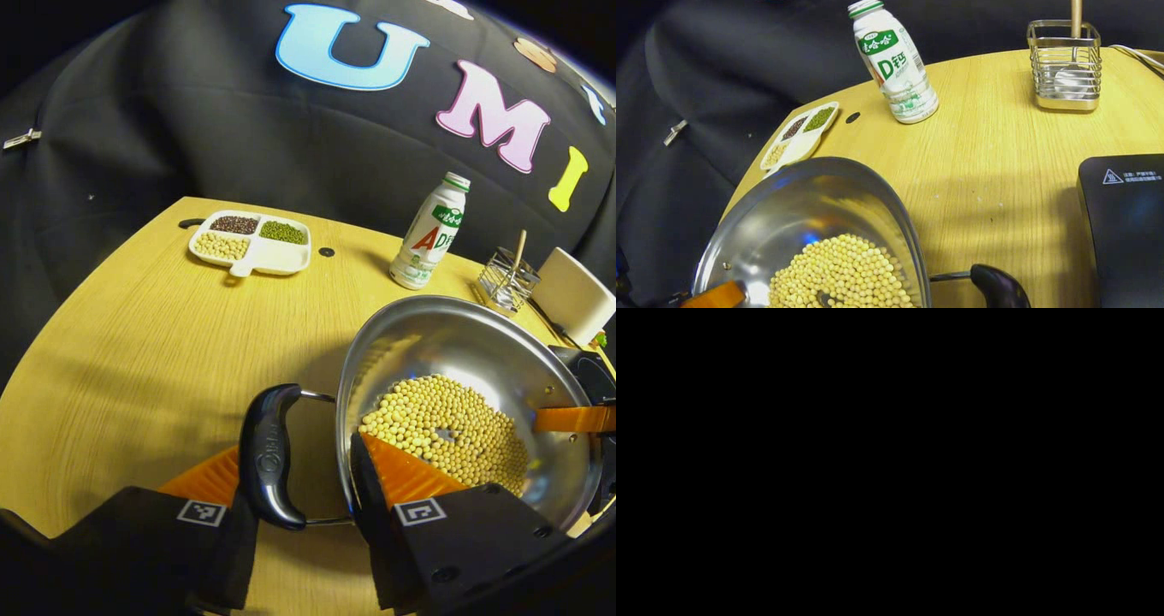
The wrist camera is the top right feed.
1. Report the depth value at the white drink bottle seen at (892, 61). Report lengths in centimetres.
approx. 29.1 cm
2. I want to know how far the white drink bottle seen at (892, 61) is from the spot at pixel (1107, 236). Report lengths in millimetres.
approx. 285 mm
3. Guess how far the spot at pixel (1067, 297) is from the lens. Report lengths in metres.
approx. 0.110 m
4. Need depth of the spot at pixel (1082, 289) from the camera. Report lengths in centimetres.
approx. 10.8 cm
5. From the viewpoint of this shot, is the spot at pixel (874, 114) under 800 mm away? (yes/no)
yes
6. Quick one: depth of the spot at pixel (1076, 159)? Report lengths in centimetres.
approx. 18.9 cm
